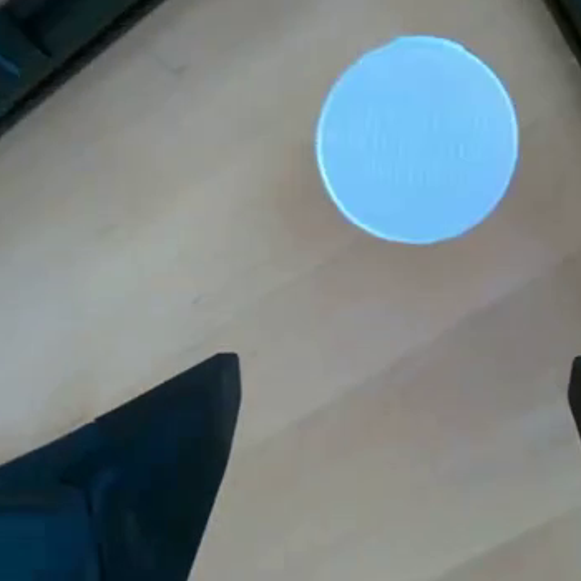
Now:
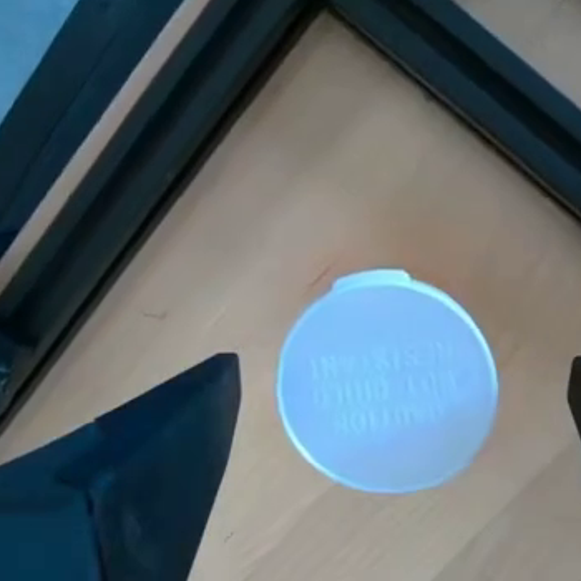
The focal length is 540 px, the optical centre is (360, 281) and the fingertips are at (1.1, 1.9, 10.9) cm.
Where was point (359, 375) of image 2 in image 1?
[399, 128]
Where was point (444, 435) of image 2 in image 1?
[456, 201]
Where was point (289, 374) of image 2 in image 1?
[334, 113]
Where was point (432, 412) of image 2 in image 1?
[450, 180]
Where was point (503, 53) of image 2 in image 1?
out of view
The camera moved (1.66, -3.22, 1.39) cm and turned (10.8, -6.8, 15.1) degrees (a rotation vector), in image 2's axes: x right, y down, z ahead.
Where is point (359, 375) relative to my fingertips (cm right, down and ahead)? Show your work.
Match in image 1: (399, 128)
Lens distortion: small
Without the rotation = (399, 128) rotated by (-10.8, 6.8, -15.1) degrees = (434, 218)
Disparity in y = 218 - 375 = -157 px
Pixels from centre = 218 - 281 = -63 px
Depth = (focal length * move down - pixels from centre * move ahead) / disparity = (540 * (-3.22) - (-63) * 1.39) / (-157) = (-1738.8 - (-87.57)) / (-157) = -1651.23 / (-157) = 10.5 cm
Right of the camera = (x - centre x) * depth / focal length = (359 - 360) * 10.5 / 540 = 0.0 cm
Down from the camera = (y - centre y) * depth / focal length = (375 - 281) * 10.5 / 540 = 1.8 cm
From the fingertips = (right, down, depth) - fingertips = (0.0, 1.8, 10.5) - (1.1, 1.9, 10.9) = (-1.1, -0.1, -0.4) cm
Would the fingertips close on that exact spot? yes
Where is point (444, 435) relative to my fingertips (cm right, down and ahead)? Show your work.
Match in image 1: (456, 201)
Lens distortion: small
Without the rotation = (456, 201) rotated by (-10.8, 6.8, -15.1) degrees = (510, 271)
Disparity in y = 271 - 435 = -164 px
Pixels from centre = 271 - 281 = -10 px
Depth = (focal length * move down - pixels from centre * move ahead) / disparity = (540 * (-3.22) - (-10) * 1.39) / (-164) = (-1738.8 - (-13.9)) / (-164) = -1724.9 / (-164) = 10.5 cm
Right of the camera = (x - centre x) * depth / focal length = (444 - 360) * 10.5 / 540 = 1.6 cm
Down from the camera = (y - centre y) * depth / focal length = (435 - 281) * 10.5 / 540 = 3.0 cm
From the fingertips = (right, down, depth) - fingertips = (1.6, 3.0, 10.5) - (1.1, 1.9, 10.9) = (0.5, 1.1, -0.4) cm
Would the fingertips close on that exact spot? yes
